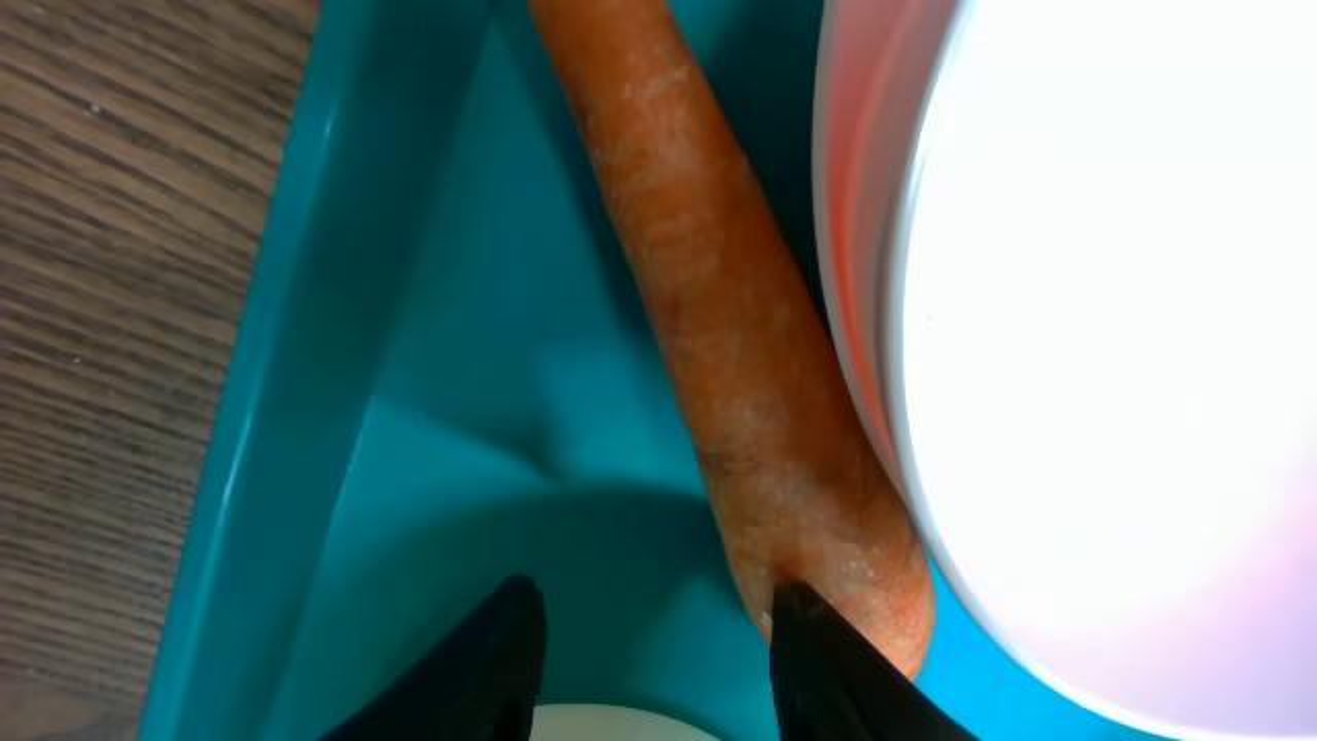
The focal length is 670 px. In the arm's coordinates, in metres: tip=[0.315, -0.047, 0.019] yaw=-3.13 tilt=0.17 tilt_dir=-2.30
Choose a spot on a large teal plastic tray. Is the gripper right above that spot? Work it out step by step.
Large teal plastic tray: pixel (449, 449)
Spot straight below the gripper: (639, 518)
Error right in the image ≈ -0.031 m
Error up in the image ≈ 0.014 m
Image right, in the arm's axes = (cos(yaw), sin(yaw)) = (cos(-3.13), sin(-3.13)) = (-1.000, -0.012)
Image up, in the arm's axes = (-sin(yaw), cos(yaw)) = (0.012, -1.000)
Move = error right × image right + error up × image up = -0.031 × (-1.000, -0.012) + 0.014 × (0.012, -1.000) = (0.031, -0.014) m
New position = tip + move = (0.315, -0.047) + (0.031, -0.014) = (0.346, -0.061) m
Distance to move = √(0.031² + (-0.014)²) = 0.034 m
Lined up (within 0.02 m)? 0.034 ≥ 0.02, so no
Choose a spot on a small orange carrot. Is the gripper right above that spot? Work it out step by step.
Small orange carrot: pixel (815, 525)
Spot straight below the gripper: (639, 518)
Error right in the image ≈ 0.023 m
Error up in the image ≈ 0.012 m
Image right, in the arm's axes = (cos(yaw), sin(yaw)) = (cos(-3.13), sin(-3.13)) = (-1.000, -0.012)
Image up, in the arm's axes = (-sin(yaw), cos(yaw)) = (0.012, -1.000)
Move = error right × image right + error up × image up = 0.023 × (-1.000, -0.012) + 0.012 × (0.012, -1.000) = (-0.023, -0.012) m
New position = tip + move = (0.315, -0.047) + (-0.023, -0.012) = (0.292, -0.059) m
Distance to move = √((-0.023)² + (-0.012)²) = 0.026 m
Lined up (within 0.02 m)? 0.026 ≥ 0.02, so no
